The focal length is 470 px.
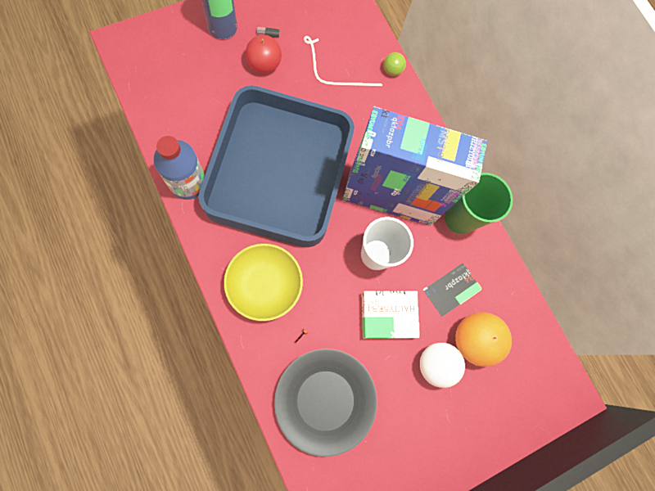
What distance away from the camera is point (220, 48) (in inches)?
33.31

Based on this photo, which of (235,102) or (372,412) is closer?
(372,412)

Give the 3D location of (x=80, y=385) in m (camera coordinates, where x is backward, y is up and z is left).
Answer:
(-1.379, -0.413, 0.726)

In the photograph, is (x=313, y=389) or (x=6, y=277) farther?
(x=6, y=277)

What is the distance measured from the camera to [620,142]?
81.1 centimetres

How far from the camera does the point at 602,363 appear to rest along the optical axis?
153.7cm

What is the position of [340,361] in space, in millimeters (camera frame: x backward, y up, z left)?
(-725, -179, -20)

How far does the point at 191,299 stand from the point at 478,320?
3.286ft

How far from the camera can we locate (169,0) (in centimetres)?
170.5

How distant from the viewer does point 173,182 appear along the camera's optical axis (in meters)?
0.700

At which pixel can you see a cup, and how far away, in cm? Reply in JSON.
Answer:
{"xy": [482, 204], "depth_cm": 77.7}

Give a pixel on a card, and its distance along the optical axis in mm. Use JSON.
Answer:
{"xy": [452, 290], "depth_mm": 780}

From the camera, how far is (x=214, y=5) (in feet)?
2.507

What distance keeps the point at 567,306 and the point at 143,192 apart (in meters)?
1.288

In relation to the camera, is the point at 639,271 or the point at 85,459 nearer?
the point at 639,271

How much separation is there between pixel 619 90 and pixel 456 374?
53.7 cm

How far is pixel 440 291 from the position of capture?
77.7cm

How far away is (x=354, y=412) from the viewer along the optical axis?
0.715 m

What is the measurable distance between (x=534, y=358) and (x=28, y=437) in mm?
1367
